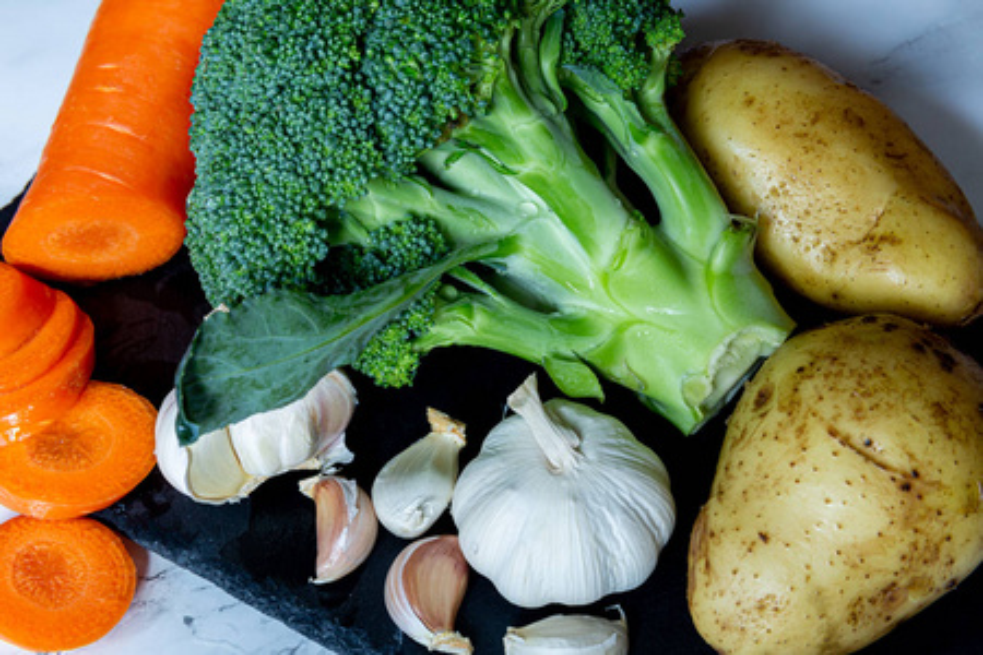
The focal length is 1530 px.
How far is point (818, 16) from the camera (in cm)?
46.7
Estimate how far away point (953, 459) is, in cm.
35.5
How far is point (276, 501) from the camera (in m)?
0.42
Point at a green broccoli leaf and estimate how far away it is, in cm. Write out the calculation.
Pixel: (289, 346)
Endpoints: (178, 400), (492, 243)
Apparent span = √((492 − 178)² + (400 − 243)²) = 351 px
Physical span ≈ 8.2 cm
Depth = focal length × physical span / apparent span = 1530 × 8.2 / 351 = 35.7 cm
